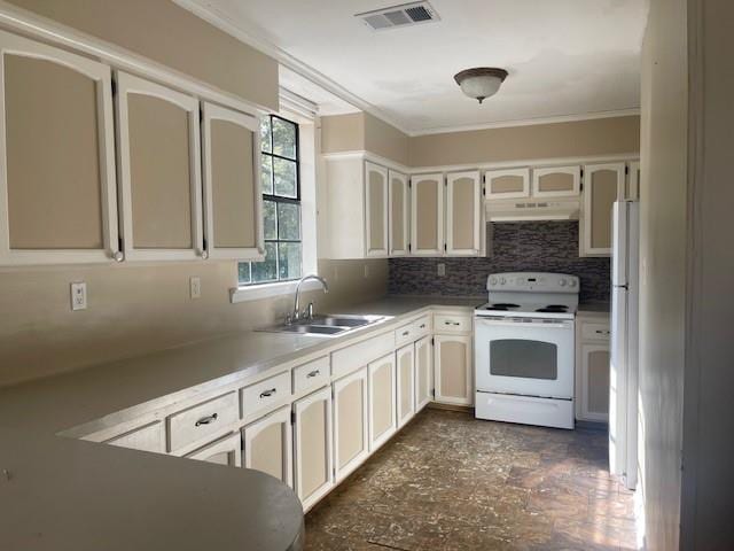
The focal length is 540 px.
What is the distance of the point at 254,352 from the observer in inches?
95.0

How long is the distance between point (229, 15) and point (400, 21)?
2.51ft

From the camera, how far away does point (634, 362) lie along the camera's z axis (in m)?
3.01

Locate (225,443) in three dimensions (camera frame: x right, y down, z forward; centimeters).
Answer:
(-53, 63, 203)

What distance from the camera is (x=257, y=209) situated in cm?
262

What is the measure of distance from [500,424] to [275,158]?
8.52ft

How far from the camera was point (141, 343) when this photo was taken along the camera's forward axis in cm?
234

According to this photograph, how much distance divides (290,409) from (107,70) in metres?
1.55

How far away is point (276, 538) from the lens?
758mm

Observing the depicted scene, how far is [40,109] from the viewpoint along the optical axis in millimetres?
1616

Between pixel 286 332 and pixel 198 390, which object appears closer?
pixel 198 390

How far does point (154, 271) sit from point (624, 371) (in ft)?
8.38

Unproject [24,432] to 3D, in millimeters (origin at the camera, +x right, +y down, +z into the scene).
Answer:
(-794, 363, 1254)

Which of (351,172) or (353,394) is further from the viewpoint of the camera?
(351,172)

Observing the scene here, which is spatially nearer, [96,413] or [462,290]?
[96,413]

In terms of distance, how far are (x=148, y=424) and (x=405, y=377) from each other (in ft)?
8.14

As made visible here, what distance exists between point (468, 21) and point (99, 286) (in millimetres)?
1981

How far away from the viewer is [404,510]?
2.85 m

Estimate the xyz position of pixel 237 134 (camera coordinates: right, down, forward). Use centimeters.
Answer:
(-60, -65, 250)

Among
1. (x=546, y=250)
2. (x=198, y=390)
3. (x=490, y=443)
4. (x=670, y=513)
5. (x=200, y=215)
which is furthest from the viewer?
(x=546, y=250)

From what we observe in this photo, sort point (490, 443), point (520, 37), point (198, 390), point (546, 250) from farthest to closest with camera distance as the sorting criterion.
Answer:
point (546, 250) > point (490, 443) > point (520, 37) > point (198, 390)

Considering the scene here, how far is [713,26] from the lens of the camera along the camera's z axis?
1.15 m

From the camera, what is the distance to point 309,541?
101 inches
